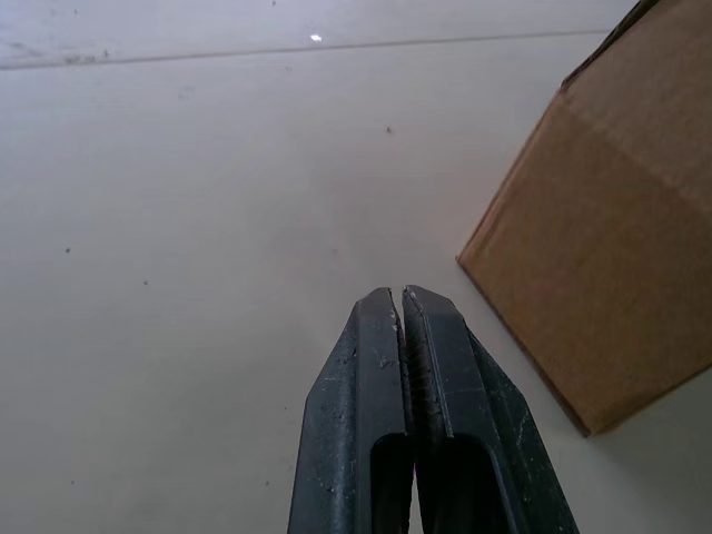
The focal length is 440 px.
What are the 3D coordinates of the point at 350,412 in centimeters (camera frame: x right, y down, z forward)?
(-0.1, 2.1, 6.4)

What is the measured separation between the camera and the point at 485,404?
6.3 centimetres

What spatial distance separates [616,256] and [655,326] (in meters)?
0.02

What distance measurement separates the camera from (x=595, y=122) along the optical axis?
0.11 m

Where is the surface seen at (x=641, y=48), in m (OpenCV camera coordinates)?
(0.065, -0.049, 0.098)

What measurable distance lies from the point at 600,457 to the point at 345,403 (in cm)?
9.4

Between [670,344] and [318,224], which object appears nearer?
[670,344]

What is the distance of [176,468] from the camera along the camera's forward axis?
9.4 cm

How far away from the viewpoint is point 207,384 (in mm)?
106

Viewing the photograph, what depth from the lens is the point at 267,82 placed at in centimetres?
19.1

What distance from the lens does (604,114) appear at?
0.345 feet

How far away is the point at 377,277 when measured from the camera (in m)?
0.14

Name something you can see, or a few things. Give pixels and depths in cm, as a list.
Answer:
- box wall (623, 256): 10.7 cm

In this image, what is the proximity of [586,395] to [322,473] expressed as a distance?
0.10 metres

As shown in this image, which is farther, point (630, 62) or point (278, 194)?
point (278, 194)

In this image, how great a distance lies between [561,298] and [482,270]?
29mm

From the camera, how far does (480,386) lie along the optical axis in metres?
0.07

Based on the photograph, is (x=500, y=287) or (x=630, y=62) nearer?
(x=630, y=62)
